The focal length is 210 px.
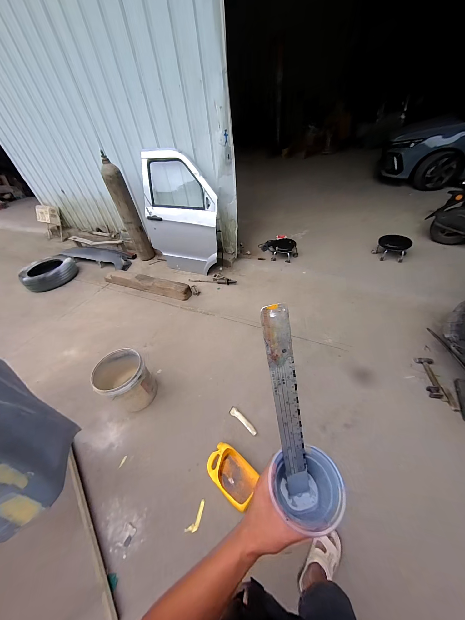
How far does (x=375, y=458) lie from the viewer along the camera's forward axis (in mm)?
1194

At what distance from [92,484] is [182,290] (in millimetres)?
1558

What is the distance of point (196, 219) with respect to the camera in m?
2.194

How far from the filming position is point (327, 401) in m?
1.444

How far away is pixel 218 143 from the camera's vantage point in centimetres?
185.9

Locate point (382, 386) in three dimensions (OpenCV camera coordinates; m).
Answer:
(0.974, 0.499, 1.388)

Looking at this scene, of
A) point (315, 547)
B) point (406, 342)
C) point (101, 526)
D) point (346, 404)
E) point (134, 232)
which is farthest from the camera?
point (134, 232)

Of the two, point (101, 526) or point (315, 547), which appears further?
point (101, 526)

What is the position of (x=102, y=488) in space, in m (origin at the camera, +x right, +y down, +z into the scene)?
(-0.715, 0.979, 1.170)

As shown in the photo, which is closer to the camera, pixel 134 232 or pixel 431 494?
pixel 431 494

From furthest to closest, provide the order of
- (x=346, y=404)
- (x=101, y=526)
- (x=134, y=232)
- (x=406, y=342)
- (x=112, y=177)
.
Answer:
(x=134, y=232), (x=112, y=177), (x=406, y=342), (x=346, y=404), (x=101, y=526)

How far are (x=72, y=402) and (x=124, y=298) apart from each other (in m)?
1.069

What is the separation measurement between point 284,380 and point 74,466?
5.176 ft

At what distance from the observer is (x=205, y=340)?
1787mm

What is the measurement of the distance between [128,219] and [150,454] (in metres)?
2.357

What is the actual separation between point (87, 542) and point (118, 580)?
0.726ft

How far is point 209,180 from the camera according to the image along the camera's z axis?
2.109 meters

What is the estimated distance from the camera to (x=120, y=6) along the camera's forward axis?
1563mm

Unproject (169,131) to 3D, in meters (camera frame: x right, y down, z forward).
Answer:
(-0.592, -1.672, 1.992)

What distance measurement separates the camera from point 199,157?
2024 millimetres

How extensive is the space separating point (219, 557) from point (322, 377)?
137.1cm

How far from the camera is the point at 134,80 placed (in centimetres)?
183.7

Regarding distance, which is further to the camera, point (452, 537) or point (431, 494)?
point (431, 494)
